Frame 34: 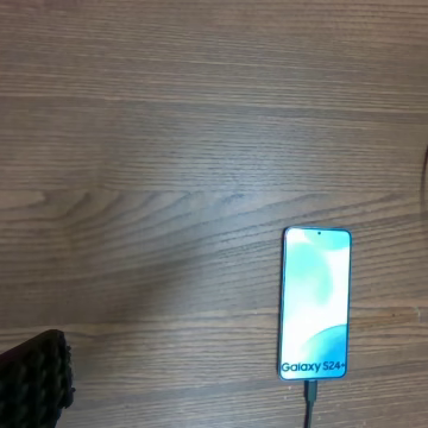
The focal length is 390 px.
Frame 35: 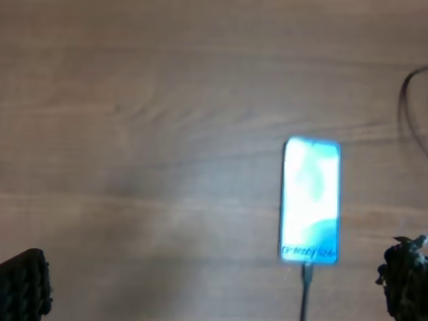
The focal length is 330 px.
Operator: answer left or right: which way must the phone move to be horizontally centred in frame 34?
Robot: left
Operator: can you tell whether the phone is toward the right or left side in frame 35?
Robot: right
